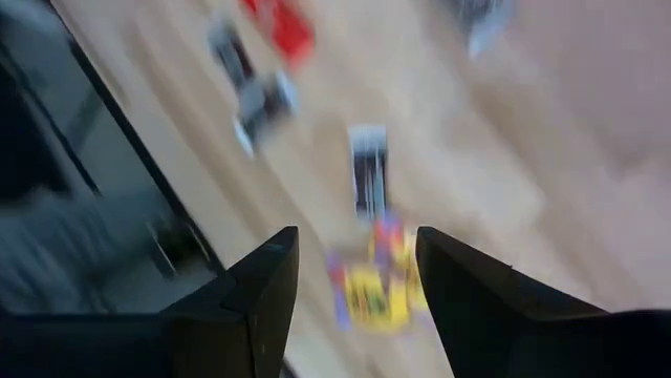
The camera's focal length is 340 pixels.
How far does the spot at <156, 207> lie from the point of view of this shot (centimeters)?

39.4

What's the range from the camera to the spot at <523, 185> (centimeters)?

23.6

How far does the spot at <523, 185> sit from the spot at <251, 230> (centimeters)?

26.1

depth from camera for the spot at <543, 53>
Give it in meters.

0.212

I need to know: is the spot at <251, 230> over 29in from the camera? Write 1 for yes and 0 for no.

0

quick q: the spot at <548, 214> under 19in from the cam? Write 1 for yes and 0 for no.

1

